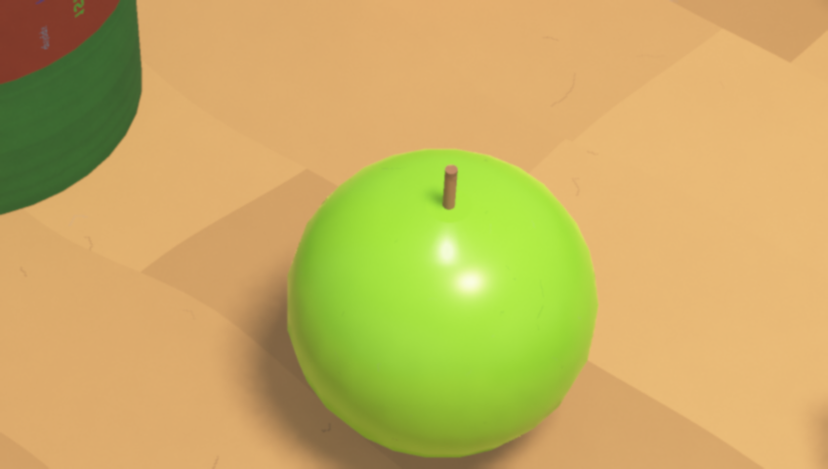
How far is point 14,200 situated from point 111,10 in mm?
50

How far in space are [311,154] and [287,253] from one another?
3.1 cm

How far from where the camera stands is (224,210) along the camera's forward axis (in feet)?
1.620

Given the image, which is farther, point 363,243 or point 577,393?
point 577,393

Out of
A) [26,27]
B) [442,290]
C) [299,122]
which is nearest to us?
[442,290]

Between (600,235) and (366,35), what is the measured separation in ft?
0.278

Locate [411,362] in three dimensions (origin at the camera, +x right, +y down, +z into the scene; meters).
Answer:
(0.000, 0.024, 0.411)

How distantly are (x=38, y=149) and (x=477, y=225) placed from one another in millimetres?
118

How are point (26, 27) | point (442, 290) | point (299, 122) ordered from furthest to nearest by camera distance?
point (299, 122)
point (26, 27)
point (442, 290)

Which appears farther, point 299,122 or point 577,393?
point 299,122

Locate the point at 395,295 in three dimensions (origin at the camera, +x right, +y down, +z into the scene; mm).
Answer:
(-3, 12, 410)

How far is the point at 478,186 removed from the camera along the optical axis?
0.423 m

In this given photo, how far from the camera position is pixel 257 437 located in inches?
17.77

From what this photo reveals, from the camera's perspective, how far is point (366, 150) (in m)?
0.508

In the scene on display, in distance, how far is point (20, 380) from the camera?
0.459m

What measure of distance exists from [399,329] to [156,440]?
0.228ft

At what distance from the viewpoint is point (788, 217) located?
49.9 cm

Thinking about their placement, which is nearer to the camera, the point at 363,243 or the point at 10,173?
the point at 363,243

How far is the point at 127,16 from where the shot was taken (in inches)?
19.26

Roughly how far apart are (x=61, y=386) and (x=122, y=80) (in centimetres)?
7.8

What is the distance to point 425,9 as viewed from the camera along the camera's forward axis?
0.542 m

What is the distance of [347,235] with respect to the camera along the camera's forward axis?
0.419m

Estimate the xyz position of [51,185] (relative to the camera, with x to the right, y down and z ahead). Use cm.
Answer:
(-8.3, -1.1, 49.2)
